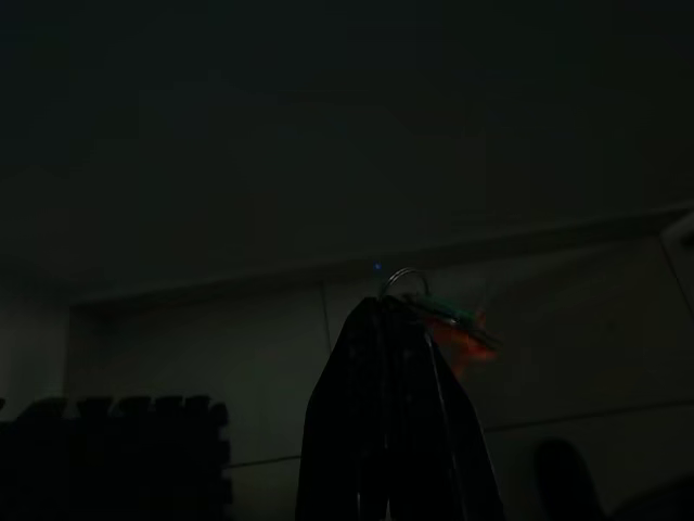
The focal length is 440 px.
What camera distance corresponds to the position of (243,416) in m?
0.686

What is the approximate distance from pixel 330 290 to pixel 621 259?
520 mm

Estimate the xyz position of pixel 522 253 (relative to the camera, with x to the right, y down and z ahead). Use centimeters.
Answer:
(31.2, -1.7, 77.0)

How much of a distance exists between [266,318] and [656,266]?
0.690m

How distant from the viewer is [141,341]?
0.760 metres

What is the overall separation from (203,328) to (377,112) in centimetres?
52.7

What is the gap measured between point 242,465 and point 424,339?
65.5 centimetres

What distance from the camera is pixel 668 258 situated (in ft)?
2.479

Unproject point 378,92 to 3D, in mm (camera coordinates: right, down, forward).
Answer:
(27, -142, 361)

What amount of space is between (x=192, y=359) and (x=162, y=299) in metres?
0.119

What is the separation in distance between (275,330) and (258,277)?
0.096 metres

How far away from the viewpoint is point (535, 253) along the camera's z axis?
2.532 ft

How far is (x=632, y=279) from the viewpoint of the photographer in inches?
29.58

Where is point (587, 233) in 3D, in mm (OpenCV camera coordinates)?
(425, -52, 761)

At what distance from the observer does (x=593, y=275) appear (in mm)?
759

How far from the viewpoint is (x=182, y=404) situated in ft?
2.015

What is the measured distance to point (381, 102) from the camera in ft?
1.224

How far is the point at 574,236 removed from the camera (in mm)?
763
